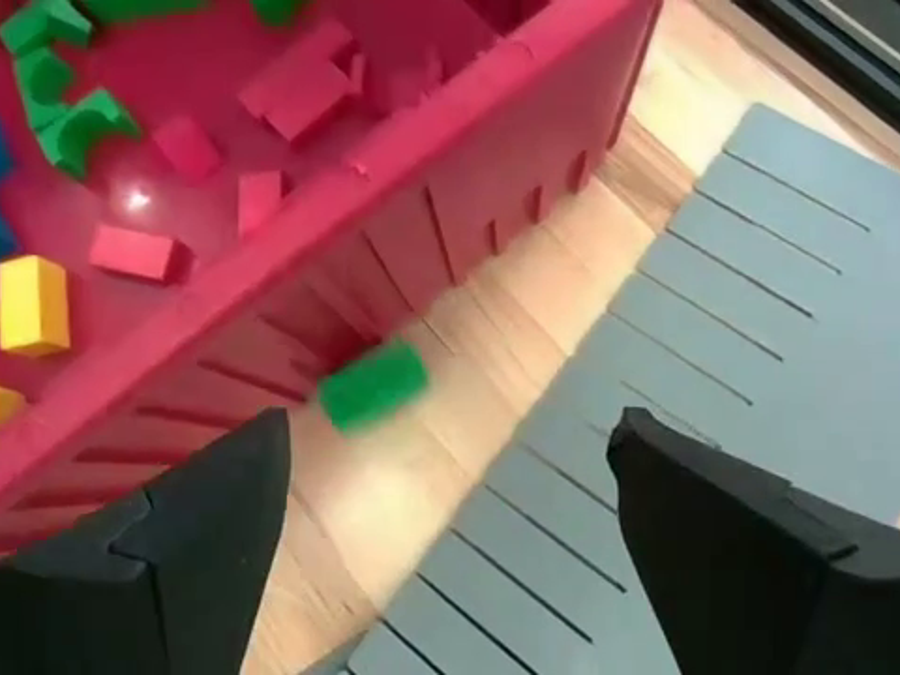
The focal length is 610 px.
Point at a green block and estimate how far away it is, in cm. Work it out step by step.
Position in the image: (379, 383)
Endpoints: (325, 414), (420, 360)
Size in the image = sqrt((420 - 325)^2 + (414 - 360)^2) = 109 px
True size ≈ 6.5 cm
Distance = focal length * true size / size in the image = 610 * 6.5 / 109 = 36.4 cm
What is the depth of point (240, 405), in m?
0.309
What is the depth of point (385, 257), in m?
0.266
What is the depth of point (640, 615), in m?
0.329
